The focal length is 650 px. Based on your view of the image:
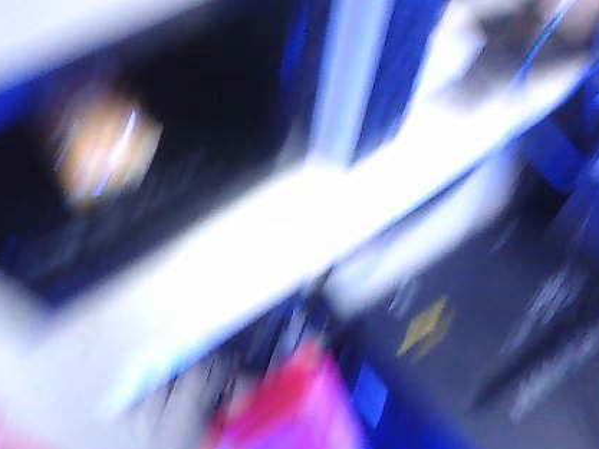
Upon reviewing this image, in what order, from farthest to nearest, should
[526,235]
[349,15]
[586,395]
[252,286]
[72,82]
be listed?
[526,235] > [586,395] > [252,286] > [349,15] > [72,82]

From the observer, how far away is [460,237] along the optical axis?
92.3 cm

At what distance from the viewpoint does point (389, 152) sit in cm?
63.8

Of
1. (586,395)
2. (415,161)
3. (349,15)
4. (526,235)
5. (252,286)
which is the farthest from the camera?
(526,235)

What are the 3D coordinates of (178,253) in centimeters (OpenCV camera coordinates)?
(-10.4, 2.5, 55.7)

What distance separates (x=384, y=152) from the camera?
2.057 feet

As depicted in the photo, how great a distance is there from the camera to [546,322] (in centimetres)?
85.4

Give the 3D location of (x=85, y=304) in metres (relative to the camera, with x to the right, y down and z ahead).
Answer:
(-0.170, 0.064, 0.507)

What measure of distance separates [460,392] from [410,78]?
0.41 m

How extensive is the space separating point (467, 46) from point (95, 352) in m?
0.50

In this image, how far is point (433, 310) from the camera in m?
0.85

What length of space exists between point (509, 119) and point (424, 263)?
238mm

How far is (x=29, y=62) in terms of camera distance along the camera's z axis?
31.5 cm

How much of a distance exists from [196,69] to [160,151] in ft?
0.25

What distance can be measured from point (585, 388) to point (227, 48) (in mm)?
601

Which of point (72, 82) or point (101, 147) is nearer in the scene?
point (72, 82)

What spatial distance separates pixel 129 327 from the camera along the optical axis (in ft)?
1.70

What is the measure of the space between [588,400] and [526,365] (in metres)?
0.08

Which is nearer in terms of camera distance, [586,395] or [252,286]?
[252,286]

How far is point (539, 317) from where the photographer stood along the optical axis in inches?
33.70

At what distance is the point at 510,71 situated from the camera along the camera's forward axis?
2.344 ft

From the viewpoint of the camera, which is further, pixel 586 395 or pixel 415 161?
pixel 586 395

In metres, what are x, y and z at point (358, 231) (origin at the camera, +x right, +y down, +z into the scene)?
(0.056, 0.007, 0.626)
